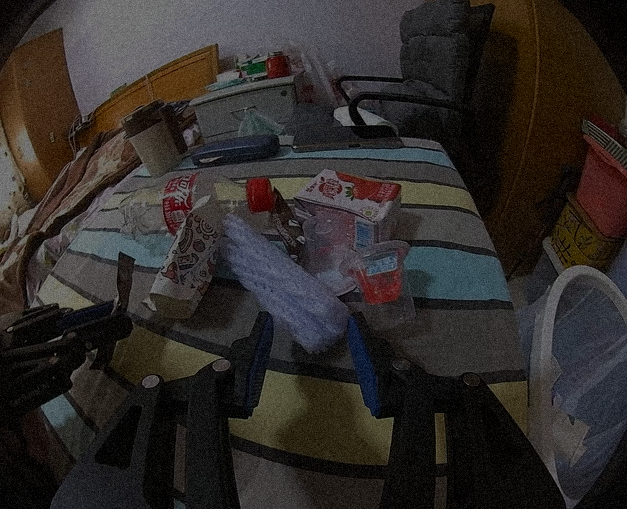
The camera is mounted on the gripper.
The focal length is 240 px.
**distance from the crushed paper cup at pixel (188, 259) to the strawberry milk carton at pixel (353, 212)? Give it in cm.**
11.3cm

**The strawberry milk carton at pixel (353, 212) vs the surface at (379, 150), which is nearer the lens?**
the strawberry milk carton at pixel (353, 212)

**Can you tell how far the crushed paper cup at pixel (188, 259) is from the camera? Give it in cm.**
14.1cm

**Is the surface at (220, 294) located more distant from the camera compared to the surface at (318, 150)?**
no

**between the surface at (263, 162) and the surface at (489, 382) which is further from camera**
the surface at (263, 162)

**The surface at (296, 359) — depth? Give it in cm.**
12.8cm

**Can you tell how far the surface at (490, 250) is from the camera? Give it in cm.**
15.7cm

